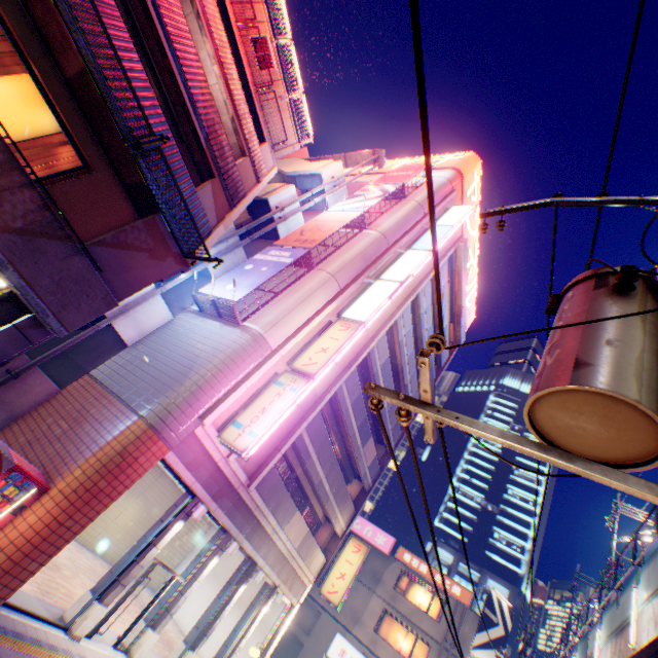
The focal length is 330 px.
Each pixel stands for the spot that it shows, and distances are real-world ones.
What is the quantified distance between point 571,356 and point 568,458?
0.71 m

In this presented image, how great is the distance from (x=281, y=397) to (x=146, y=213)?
6787mm

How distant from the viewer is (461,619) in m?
23.0

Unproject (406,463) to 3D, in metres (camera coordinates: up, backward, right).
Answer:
(-25.73, -63.09, 14.89)

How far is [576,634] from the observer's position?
1722 cm

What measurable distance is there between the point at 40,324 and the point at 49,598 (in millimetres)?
8406

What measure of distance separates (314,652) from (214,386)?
989 inches

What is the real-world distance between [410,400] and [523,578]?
6107cm

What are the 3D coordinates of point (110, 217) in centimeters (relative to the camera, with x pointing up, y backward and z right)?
(264, -779, -517)

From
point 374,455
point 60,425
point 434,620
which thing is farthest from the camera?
point 434,620

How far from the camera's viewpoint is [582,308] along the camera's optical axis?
107 inches

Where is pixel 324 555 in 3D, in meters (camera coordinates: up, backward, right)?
(-12.91, -18.73, -0.26)

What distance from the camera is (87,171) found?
24.2 feet

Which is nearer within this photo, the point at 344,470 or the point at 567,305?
the point at 567,305

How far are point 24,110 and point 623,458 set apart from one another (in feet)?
35.6

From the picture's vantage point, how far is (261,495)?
43.6 ft

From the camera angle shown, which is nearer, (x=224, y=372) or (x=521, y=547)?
(x=224, y=372)

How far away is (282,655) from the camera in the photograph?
2723 centimetres

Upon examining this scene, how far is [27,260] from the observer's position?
581cm

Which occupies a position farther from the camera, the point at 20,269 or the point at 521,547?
the point at 521,547

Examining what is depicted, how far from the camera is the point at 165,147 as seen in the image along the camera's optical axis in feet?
25.6

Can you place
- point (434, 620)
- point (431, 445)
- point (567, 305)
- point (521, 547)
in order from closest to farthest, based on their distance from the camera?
point (567, 305)
point (434, 620)
point (521, 547)
point (431, 445)

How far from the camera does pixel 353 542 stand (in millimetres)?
19453
